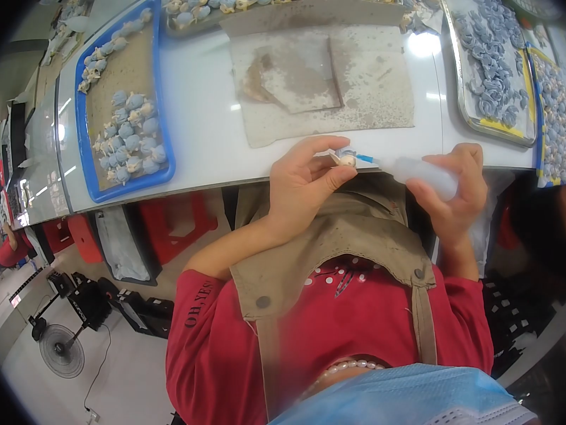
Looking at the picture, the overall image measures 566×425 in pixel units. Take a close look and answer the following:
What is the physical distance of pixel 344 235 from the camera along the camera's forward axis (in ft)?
0.662

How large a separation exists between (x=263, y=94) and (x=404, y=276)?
0.888 feet

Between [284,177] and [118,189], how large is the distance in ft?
0.986

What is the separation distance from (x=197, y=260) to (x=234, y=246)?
7.9 cm

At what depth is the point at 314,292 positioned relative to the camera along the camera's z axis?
20.6 centimetres

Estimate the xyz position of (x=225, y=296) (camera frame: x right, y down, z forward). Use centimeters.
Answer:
(-6.7, 9.6, 23.0)

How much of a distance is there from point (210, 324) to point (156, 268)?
2.311 feet

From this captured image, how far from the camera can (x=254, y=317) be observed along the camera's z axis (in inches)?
7.13

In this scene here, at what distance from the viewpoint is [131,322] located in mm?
1684

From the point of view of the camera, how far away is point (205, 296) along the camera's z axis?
0.249 m

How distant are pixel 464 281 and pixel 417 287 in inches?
5.52

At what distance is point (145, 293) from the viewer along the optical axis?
155.4cm

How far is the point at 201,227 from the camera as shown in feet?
3.309

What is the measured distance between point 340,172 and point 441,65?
248mm

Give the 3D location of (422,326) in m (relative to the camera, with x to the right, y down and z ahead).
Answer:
(0.137, 0.114, 0.160)

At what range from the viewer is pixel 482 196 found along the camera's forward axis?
0.138m

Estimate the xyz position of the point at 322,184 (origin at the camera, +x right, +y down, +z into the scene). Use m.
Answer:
(0.040, -0.029, 0.217)

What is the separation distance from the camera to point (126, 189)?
29.6cm
